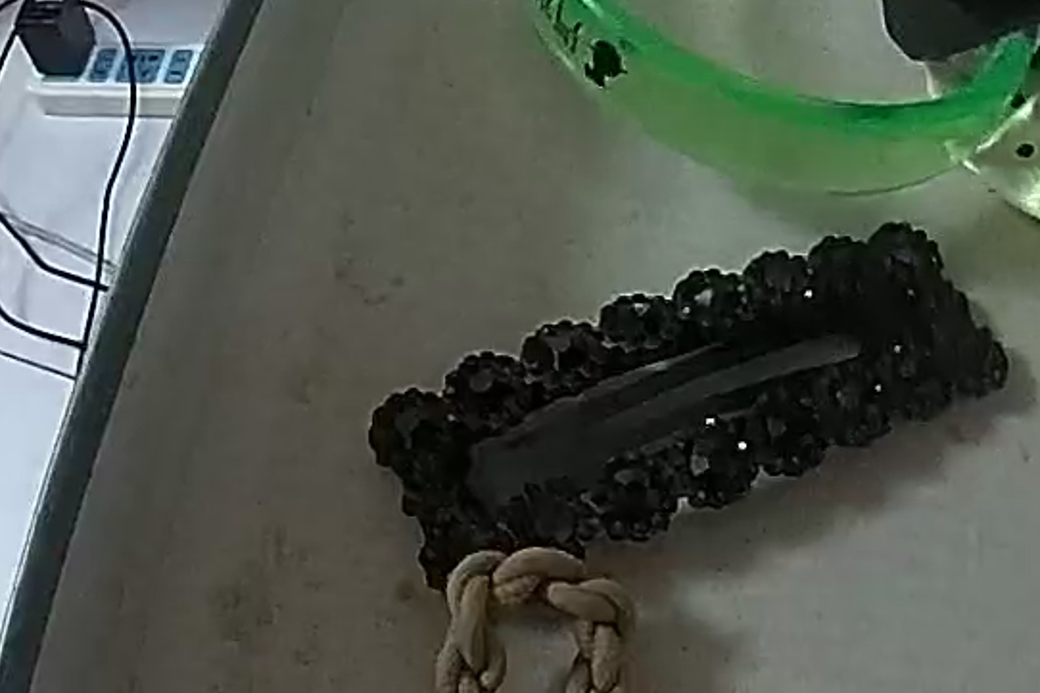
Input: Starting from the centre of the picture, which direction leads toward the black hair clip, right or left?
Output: Right.
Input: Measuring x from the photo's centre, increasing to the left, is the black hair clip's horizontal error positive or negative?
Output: Negative.
